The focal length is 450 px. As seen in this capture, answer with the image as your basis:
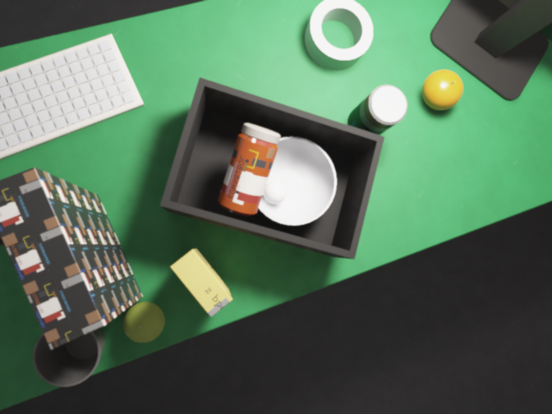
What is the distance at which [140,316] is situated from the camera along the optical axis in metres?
0.696

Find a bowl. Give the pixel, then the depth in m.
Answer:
(301,181), 0.799 m

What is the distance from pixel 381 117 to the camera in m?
0.708

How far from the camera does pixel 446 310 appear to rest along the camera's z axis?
4.996 feet

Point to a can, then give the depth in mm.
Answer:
(379, 110), 709 mm

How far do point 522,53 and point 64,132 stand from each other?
34.12 inches

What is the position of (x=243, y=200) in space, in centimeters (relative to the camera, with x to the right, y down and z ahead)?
(-4.8, -1.0, 66.7)

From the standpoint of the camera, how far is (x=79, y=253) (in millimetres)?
506

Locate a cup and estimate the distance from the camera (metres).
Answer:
[69,359], 0.713 metres

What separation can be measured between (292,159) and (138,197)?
0.269m

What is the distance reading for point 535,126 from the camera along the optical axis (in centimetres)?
88.4

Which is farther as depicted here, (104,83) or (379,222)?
(379,222)

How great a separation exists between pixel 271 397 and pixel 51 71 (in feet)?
3.664

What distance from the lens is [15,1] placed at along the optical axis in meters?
1.407

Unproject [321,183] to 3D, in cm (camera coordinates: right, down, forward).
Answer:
(8.0, -4.1, 78.3)

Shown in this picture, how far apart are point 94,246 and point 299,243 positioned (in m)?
0.282

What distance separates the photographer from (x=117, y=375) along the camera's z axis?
4.459 feet

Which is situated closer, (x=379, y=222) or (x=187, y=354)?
(x=379, y=222)

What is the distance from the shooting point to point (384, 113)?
70.9 cm
